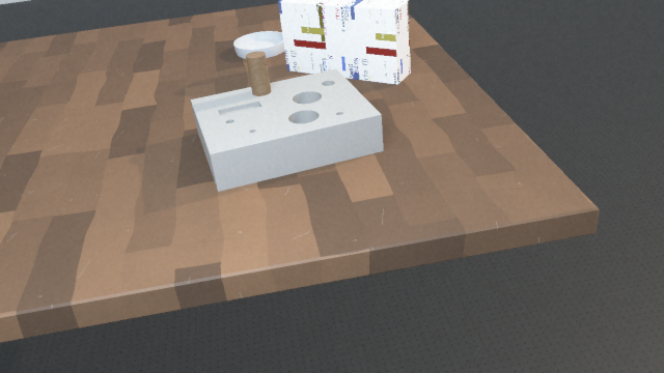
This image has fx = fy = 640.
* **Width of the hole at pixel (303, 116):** 0.034 m
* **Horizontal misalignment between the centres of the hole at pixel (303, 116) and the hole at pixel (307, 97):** 0.051 m
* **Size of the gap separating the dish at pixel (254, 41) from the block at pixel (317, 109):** 0.211 m
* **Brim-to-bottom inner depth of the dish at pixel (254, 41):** 0.012 m
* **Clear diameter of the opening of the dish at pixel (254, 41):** 0.081 m
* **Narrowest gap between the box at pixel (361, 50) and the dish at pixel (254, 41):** 0.052 m
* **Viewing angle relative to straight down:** 58°
